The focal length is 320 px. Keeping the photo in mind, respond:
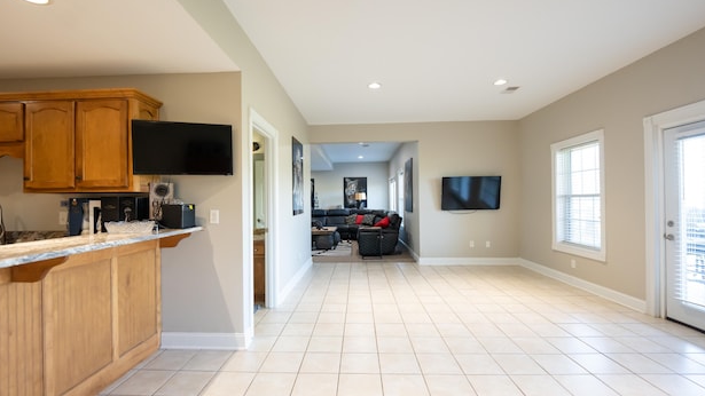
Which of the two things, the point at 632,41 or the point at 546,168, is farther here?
the point at 546,168

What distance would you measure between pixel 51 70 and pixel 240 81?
61.7 inches

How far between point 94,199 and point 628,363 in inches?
176

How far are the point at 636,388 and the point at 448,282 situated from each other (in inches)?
107

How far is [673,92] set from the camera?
3.14 m

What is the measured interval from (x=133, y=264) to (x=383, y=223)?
5496 mm

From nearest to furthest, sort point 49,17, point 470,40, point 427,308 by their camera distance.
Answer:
point 49,17
point 470,40
point 427,308

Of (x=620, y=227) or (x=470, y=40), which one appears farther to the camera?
(x=620, y=227)

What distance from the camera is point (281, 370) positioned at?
2363 millimetres

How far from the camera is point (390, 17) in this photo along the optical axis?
8.53 feet

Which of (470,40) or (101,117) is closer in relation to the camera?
(101,117)

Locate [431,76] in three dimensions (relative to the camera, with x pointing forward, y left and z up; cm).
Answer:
(384, -94, 146)

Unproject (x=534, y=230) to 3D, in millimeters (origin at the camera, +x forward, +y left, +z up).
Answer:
(5501, -3109, -559)

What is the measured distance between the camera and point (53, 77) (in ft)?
9.14

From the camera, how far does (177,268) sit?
2.71 metres

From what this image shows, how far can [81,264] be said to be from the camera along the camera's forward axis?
1948 millimetres

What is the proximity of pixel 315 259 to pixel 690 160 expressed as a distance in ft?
18.2

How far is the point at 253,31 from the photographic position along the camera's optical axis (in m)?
2.76

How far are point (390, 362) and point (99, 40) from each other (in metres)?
3.13

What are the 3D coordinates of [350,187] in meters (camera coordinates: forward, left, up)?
(11.93, 0.10, 0.40)

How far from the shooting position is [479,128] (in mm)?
6010

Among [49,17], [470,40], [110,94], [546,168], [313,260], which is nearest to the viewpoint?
[49,17]

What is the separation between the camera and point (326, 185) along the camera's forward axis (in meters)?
12.1
